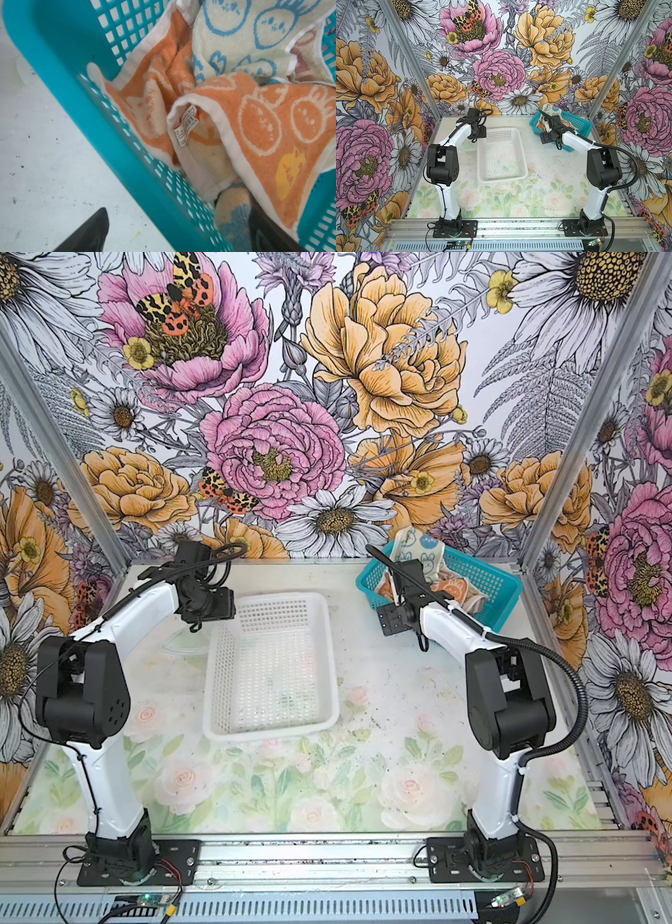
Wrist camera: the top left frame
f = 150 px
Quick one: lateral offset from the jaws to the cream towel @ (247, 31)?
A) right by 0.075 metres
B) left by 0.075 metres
A) right by 0.075 metres
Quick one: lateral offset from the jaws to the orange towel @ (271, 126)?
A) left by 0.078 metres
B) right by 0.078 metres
B) right by 0.078 metres
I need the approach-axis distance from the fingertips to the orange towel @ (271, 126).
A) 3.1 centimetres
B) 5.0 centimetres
B) 5.0 centimetres
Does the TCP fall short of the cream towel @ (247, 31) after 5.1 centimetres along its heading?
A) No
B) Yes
B) Yes
